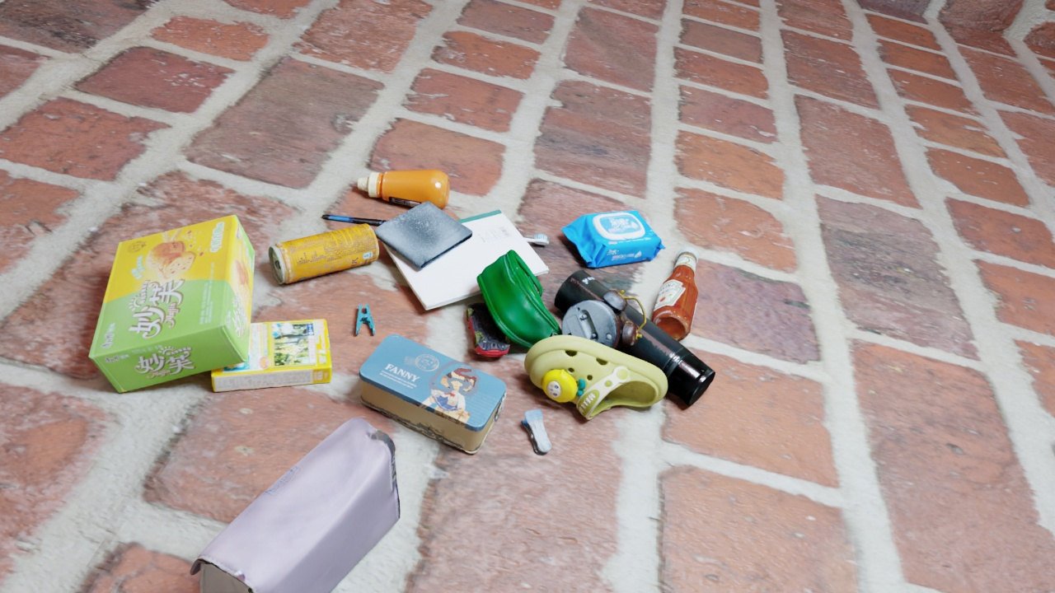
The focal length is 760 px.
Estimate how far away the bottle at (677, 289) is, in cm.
116.8
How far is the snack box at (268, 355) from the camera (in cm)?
94.4
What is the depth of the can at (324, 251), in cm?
107.9
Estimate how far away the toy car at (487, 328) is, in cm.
104.6
